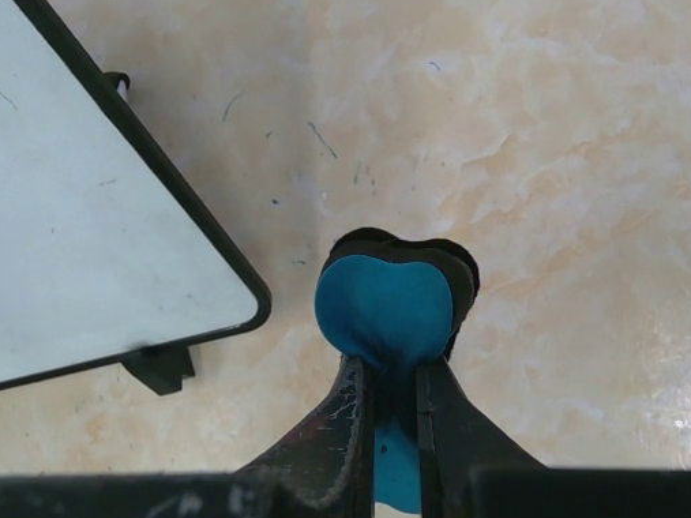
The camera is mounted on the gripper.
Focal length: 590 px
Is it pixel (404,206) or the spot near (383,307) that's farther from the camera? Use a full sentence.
Of pixel (404,206) and the spot near (383,307), the more distant from the viewpoint is pixel (404,206).
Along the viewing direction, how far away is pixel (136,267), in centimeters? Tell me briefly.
The range from the camera to pixel (136,267) is 24.3 cm.
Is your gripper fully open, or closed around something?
Closed around something
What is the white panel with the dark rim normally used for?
Writing and drawing on
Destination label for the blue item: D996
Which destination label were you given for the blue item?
The blue item's destination label is D996.
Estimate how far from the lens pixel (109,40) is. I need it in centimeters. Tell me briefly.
Measured from the camera, pixel (109,40) is 35.4 cm away.
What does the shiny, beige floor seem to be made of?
Polished stone or tile
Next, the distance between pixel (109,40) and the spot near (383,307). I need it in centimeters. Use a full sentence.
The vector from pixel (109,40) to the spot near (383,307) has a length of 29.4 cm.
